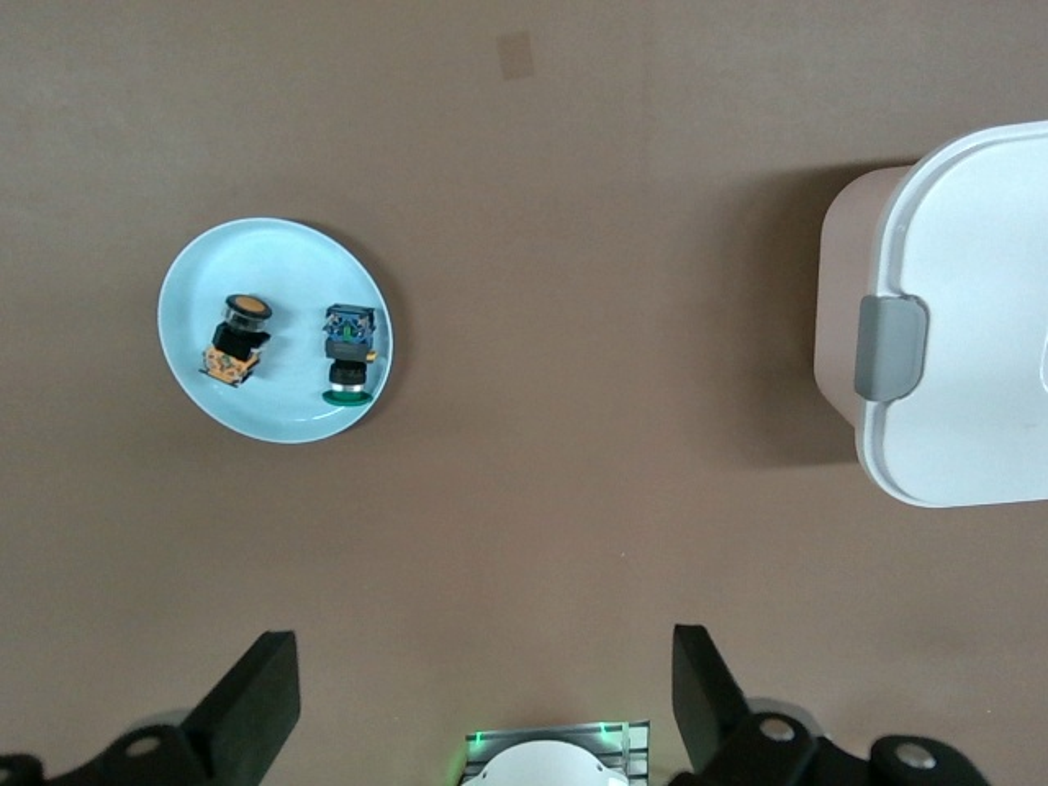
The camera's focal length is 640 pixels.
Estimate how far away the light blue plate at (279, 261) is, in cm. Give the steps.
Real size: about 18.5 cm
Edges: (189, 244), (362, 416)
Size in the image = sqrt((362 - 189)^2 + (416 - 244)^2) = 244 px
Depth = focal length * real size / size in the image = 640 * 18.5 / 244 = 48.5 cm
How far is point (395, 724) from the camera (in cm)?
66.3
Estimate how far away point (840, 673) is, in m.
0.654
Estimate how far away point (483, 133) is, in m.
0.473
